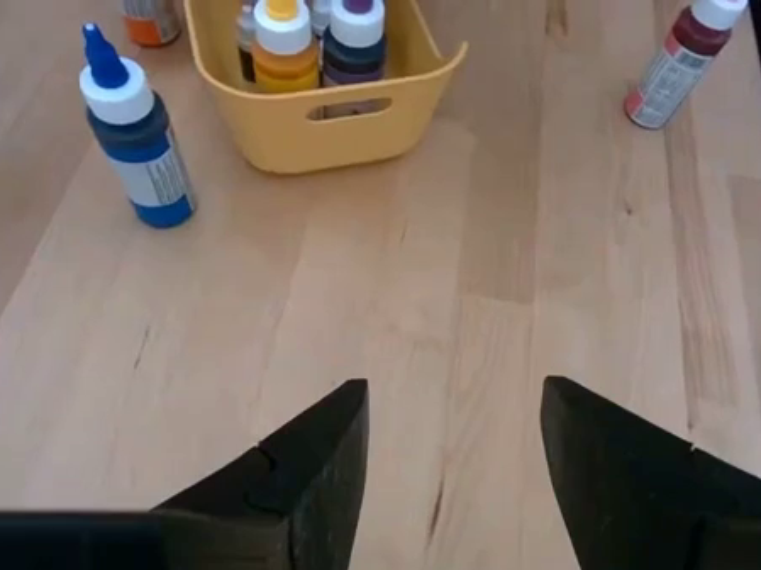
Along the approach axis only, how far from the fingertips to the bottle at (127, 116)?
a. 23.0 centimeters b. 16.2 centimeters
b.
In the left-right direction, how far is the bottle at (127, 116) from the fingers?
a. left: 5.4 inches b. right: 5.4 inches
a.
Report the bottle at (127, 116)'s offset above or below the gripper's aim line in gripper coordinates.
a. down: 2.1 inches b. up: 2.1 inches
b.
